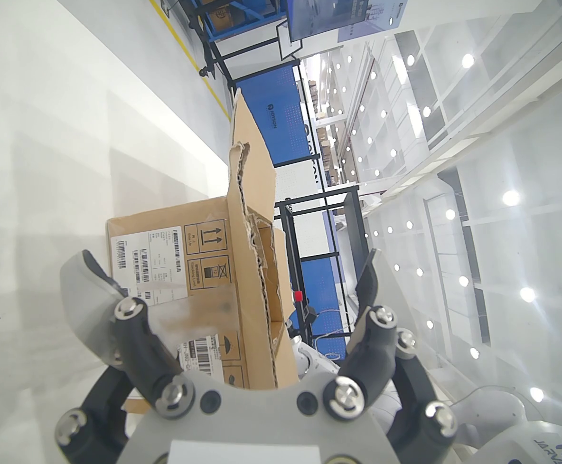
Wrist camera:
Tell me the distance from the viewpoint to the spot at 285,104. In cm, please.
338.9 centimetres
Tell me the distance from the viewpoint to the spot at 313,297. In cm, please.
311.2 centimetres
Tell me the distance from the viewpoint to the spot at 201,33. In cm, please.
233.6 centimetres
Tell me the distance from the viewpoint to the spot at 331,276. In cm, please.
311.7 centimetres
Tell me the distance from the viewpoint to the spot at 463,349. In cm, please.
453.1 centimetres
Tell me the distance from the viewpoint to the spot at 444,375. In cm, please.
467.6 centimetres
